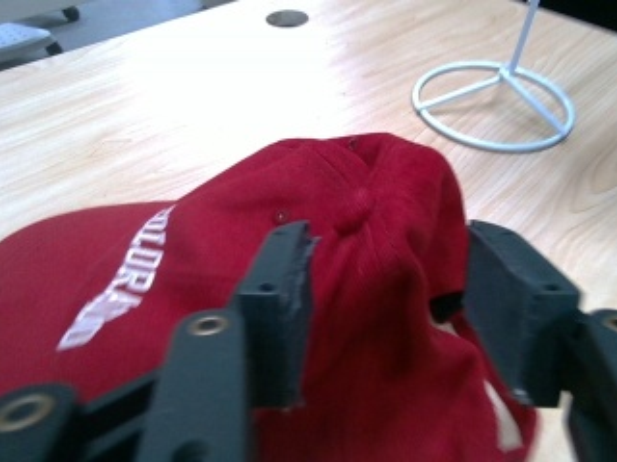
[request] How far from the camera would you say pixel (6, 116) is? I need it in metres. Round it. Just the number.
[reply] 0.38
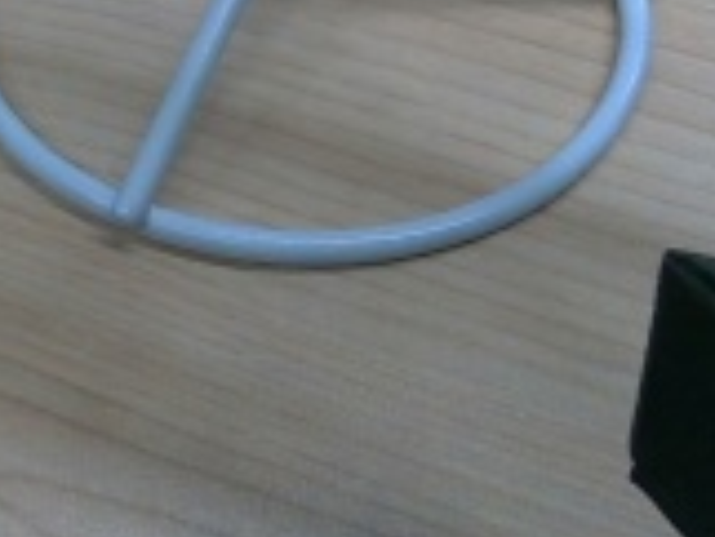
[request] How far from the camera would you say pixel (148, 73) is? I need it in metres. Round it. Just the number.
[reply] 0.18
